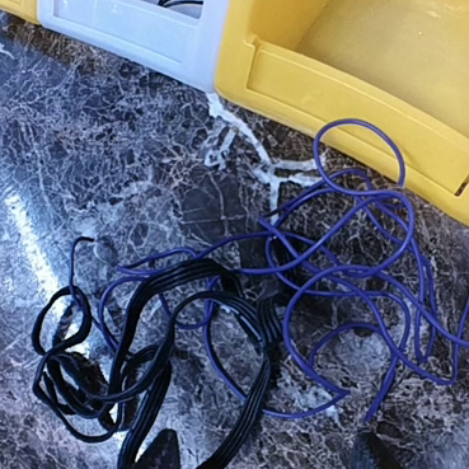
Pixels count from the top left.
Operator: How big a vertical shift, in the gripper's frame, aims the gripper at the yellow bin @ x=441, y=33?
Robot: Up 9.3 centimeters
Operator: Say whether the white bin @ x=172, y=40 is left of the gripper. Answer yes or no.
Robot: Yes
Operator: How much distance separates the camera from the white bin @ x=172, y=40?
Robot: 16.7 centimeters
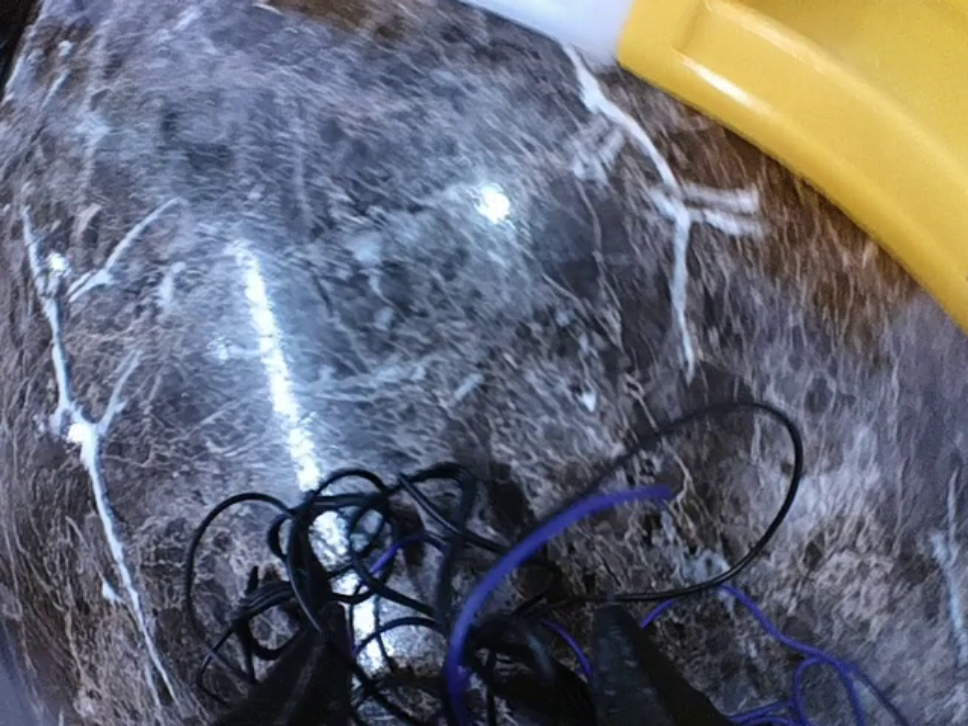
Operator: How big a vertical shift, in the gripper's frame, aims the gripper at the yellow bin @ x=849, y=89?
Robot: Up 10.7 centimeters
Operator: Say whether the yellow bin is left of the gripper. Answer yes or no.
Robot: No
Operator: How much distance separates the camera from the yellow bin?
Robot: 8.3 centimeters
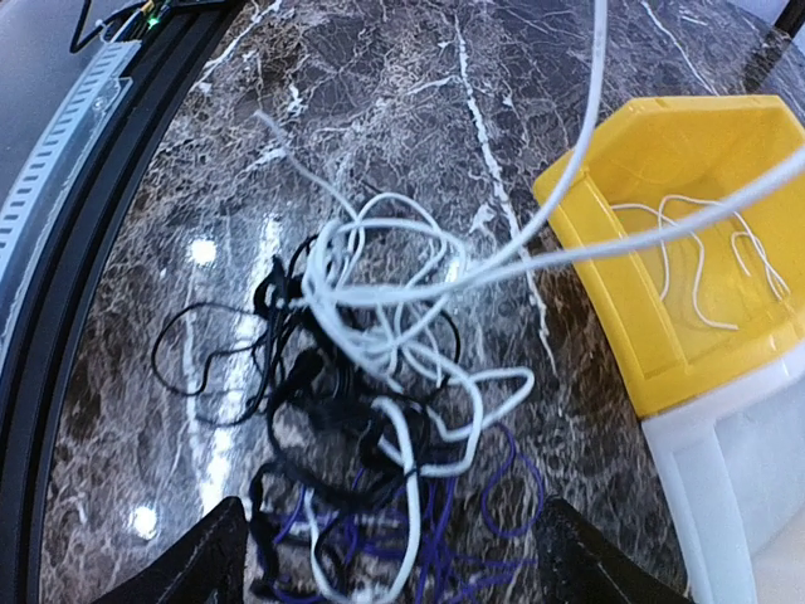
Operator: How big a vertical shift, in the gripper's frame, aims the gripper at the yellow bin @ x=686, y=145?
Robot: Up 8.5 centimeters
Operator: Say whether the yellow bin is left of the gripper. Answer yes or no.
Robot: No
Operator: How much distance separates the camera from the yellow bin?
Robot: 18.0 centimeters
